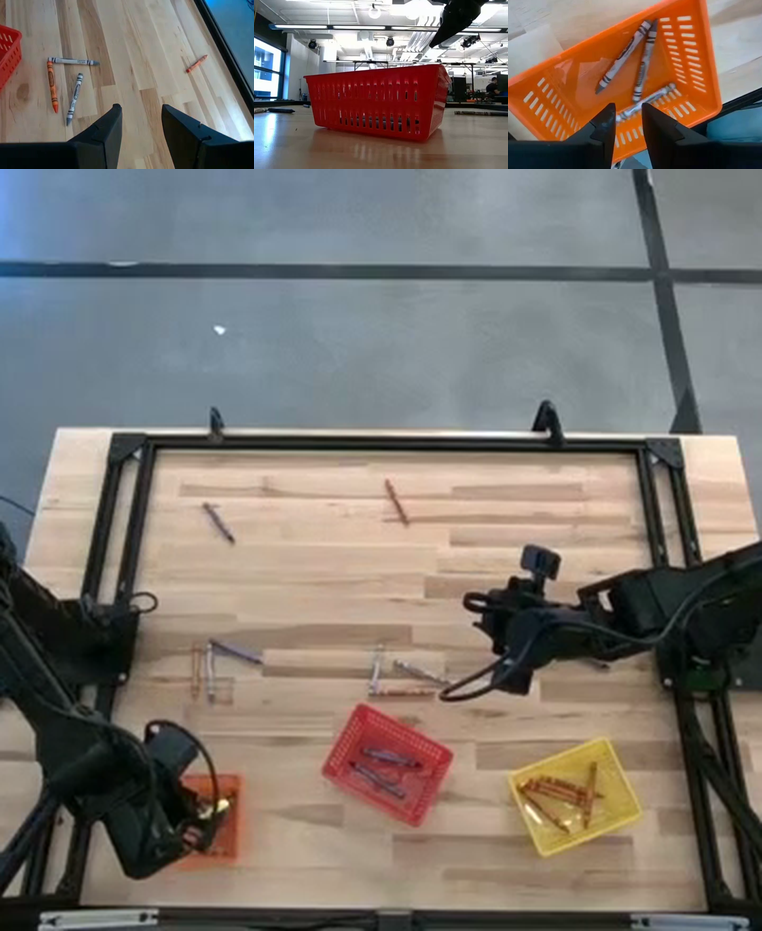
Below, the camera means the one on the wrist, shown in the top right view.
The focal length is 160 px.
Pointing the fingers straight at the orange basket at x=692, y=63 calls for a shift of 58 mm to the right and 25 mm up.
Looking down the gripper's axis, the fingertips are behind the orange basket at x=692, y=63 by 42 mm.
